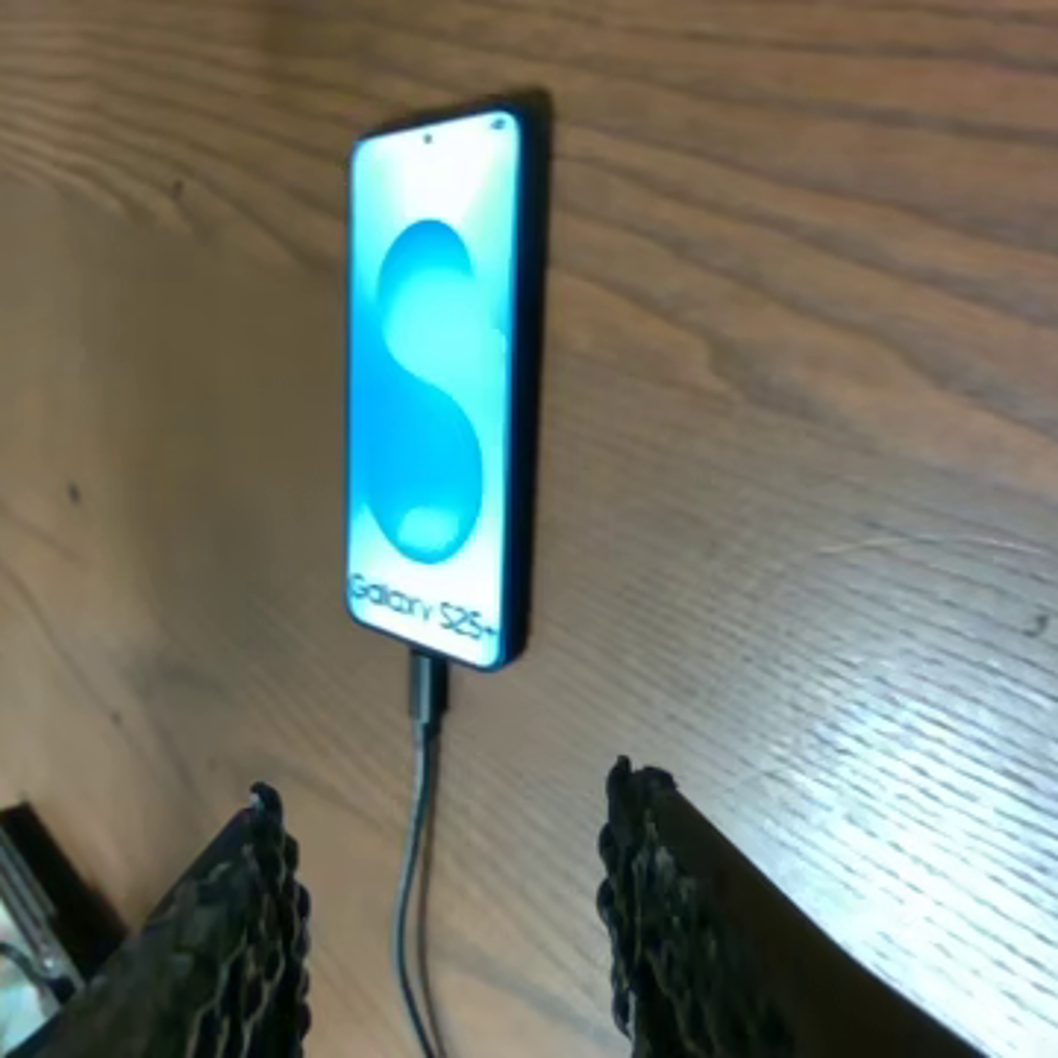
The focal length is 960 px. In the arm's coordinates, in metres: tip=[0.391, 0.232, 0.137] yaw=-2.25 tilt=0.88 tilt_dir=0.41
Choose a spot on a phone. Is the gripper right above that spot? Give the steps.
Phone: at (451, 163)
Where the gripper would land: (944, 664)
Gap right in the image ≈ -0.126 m
Gap up in the image ≈ 0.124 m
Image right, in the arm's axes = (cos(yaw), sin(yaw)) = (cos(-2.25), sin(-2.25)) = (-0.628, -0.778)
Image up, in the arm's axes = (-sin(yaw), cos(yaw)) = (0.778, -0.628)
Move = gap right * image right + gap up * image up = -0.126 * (-0.628, -0.778) + 0.124 * (0.778, -0.628) = (0.176, 0.020) m
Target = tip + move = (0.391, 0.232) + (0.176, 0.020) = (0.567, 0.252) m
Length of the move = sqrt(0.176^2 + 0.020^2) = 0.177 m
Lined up (within 0.02 m)? 0.177 >= 0.02, so no
